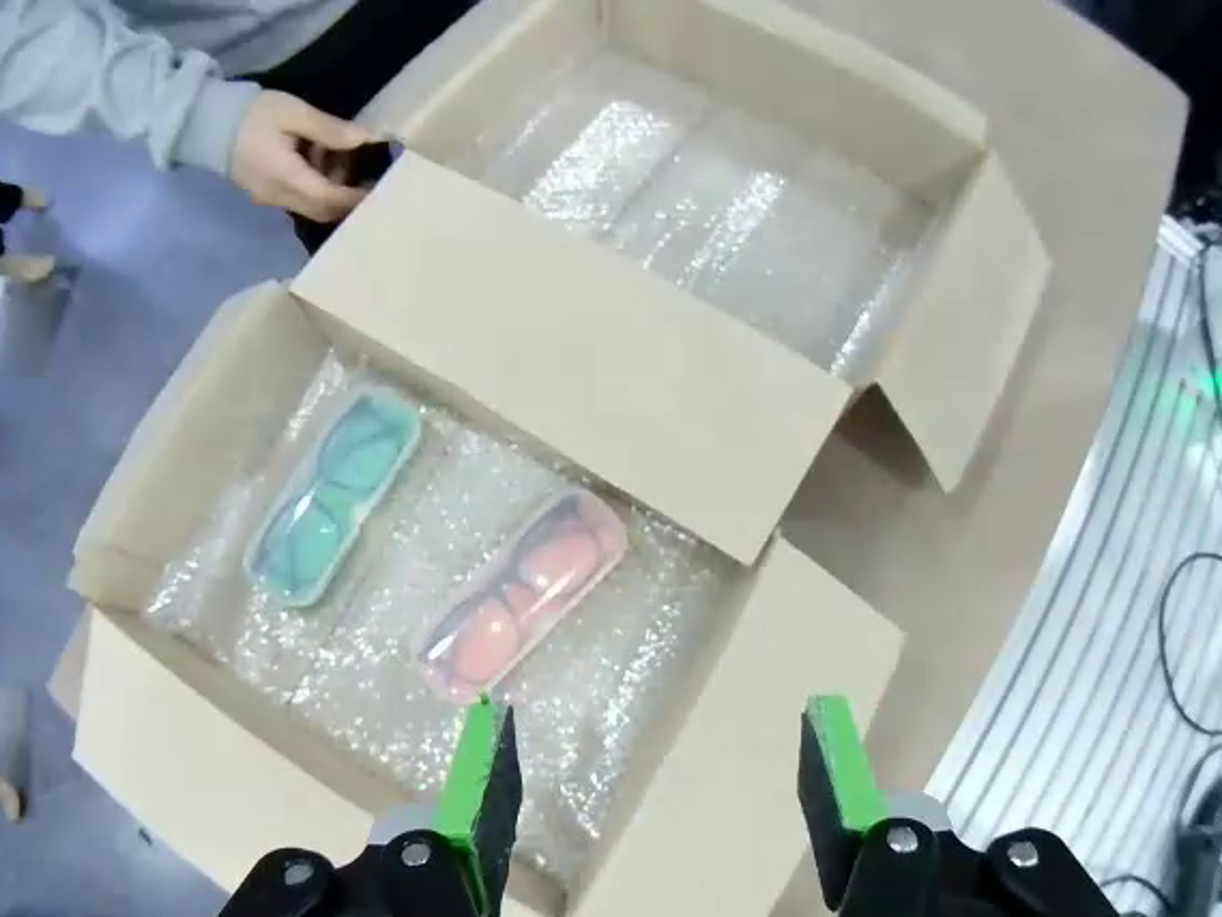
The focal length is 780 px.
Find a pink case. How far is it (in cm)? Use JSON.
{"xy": [527, 587], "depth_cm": 52.3}
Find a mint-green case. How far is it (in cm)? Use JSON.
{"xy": [336, 499], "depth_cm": 52.9}
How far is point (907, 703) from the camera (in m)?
0.514
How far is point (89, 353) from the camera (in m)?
1.462
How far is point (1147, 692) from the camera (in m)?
0.657
